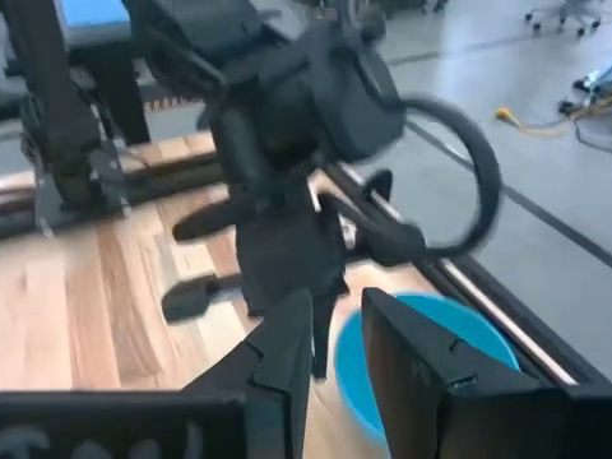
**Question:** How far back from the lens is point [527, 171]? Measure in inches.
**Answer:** approximately 89.5 in

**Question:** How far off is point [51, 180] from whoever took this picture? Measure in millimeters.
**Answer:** approximately 606 mm

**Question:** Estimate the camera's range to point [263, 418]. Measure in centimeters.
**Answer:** approximately 4.7 cm

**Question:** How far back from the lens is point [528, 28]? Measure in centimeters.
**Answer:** approximately 415.1 cm

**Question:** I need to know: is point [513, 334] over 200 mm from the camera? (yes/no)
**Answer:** yes

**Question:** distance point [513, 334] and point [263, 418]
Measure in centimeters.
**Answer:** approximately 45.0 cm

